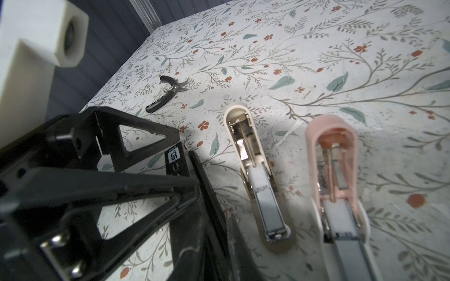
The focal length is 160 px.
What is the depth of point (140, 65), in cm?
47.9
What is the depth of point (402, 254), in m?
0.097
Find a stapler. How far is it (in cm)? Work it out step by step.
Location: (272, 217)
Opposite edges: (243, 182), (273, 172)
Span in the image = √((273 − 243)² + (182 − 172)²) = 32 px
Actual span ≈ 2.6 cm
Distance from the camera = focal length × actual span / span in the image = 160 × 2.6 / 32 = 13.0 cm
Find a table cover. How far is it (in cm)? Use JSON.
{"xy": [354, 60], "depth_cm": 18.8}
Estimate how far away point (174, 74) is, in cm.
35.6
